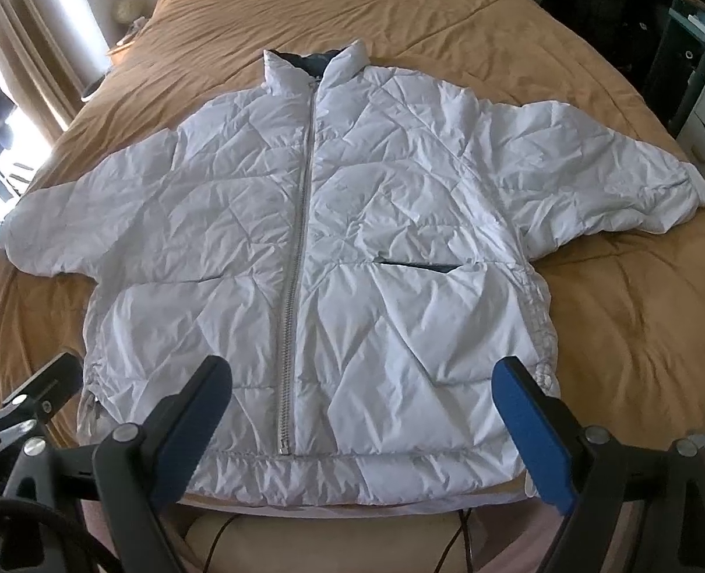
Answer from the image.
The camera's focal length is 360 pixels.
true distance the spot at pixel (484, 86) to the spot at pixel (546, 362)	509 mm.
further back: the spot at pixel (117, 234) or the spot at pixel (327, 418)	The spot at pixel (117, 234).
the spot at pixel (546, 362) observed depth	300 mm.
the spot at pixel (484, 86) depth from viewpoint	556 mm.
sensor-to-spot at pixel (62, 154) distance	641 mm.
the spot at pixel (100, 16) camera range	1181 mm.
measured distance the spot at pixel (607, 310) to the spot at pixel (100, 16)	2411 mm.
